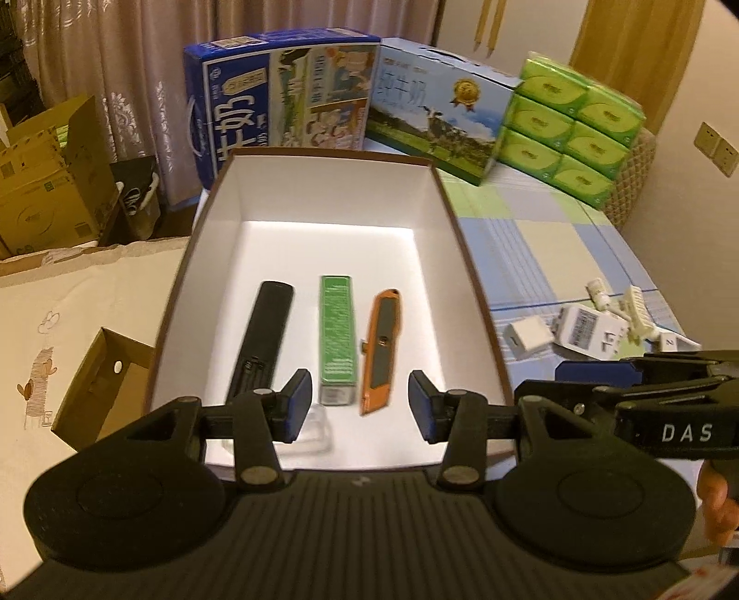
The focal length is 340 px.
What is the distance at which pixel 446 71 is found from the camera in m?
0.469

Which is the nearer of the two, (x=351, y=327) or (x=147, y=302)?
(x=351, y=327)

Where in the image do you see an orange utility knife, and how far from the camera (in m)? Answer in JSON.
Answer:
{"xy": [381, 346], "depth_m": 0.343}

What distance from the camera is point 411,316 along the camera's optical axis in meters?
0.391

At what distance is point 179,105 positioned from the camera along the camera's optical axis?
3.930ft

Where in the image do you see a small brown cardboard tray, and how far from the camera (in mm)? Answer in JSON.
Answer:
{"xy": [102, 383], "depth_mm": 481}

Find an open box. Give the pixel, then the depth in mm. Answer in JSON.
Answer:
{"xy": [324, 185], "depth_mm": 418}

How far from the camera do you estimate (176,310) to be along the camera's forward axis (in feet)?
0.774

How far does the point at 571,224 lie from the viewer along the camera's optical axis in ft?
1.869

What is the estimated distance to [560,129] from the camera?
0.544 m

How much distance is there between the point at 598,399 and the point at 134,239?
1.531 metres

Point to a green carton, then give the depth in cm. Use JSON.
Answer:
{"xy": [338, 342], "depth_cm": 29.6}

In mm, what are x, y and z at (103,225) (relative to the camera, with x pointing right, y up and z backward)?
(-819, 217, -855)

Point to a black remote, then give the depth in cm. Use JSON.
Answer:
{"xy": [263, 337], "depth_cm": 33.9}

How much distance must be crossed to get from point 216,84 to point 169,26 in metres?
1.142

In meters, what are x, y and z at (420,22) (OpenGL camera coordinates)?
(0.250, 1.141, -1.107)

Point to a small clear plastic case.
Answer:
(319, 429)

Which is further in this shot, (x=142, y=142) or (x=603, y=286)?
(x=142, y=142)

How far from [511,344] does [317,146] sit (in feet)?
1.357

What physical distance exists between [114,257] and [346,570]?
0.958 metres

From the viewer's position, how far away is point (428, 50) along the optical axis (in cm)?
51.1

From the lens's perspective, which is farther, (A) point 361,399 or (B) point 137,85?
(B) point 137,85

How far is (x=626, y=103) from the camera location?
0.437 metres
